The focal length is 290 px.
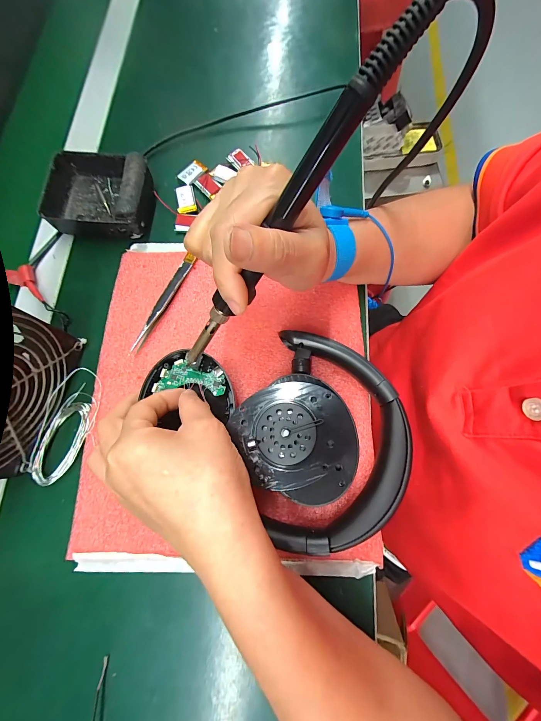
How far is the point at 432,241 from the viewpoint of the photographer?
0.815 feet

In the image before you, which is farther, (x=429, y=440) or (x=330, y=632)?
(x=429, y=440)

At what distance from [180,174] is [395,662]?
1.455ft

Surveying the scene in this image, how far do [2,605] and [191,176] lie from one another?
40.8cm

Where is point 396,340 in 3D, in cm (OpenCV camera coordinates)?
(13.8, -2.2, 31.7)

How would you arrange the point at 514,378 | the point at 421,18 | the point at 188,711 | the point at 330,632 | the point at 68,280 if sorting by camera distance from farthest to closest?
the point at 68,280 > the point at 188,711 > the point at 514,378 > the point at 330,632 > the point at 421,18

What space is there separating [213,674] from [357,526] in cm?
14.6

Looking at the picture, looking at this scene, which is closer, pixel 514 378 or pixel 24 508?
pixel 514 378

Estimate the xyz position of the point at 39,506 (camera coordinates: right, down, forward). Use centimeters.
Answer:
(-18.4, 11.7, 23.3)

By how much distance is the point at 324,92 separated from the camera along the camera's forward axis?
1.083 ft

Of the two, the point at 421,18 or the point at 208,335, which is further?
the point at 208,335

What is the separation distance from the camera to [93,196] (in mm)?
308

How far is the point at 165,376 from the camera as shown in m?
0.24

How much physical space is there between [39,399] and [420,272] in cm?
33.8

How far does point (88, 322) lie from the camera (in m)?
0.28

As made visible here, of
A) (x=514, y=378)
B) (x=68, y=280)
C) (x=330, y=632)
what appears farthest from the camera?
(x=68, y=280)

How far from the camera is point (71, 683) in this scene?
205 mm

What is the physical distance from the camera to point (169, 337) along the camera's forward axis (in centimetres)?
26.2

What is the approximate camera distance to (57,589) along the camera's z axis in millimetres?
219

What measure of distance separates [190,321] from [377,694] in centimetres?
26.6

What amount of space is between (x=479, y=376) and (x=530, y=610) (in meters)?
0.12

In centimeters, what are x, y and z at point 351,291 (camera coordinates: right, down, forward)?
(7.4, -6.3, 26.7)

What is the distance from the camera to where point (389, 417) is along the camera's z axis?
0.701ft
